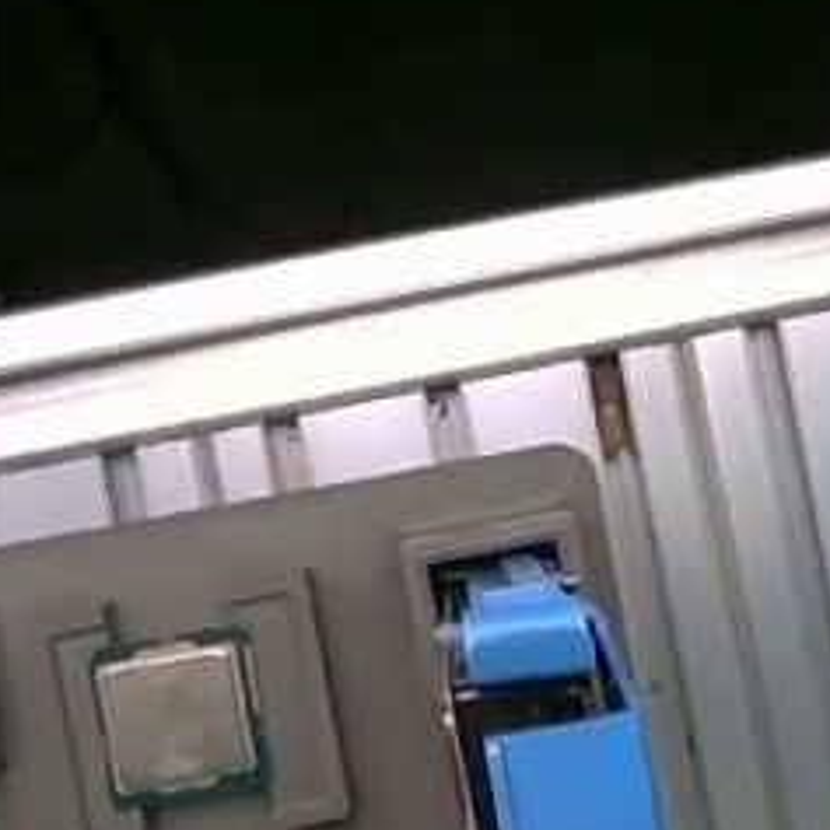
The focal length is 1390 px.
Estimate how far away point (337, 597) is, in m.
0.33
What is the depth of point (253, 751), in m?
0.32
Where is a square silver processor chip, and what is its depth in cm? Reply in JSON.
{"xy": [176, 698], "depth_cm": 31.6}
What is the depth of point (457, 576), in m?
0.31
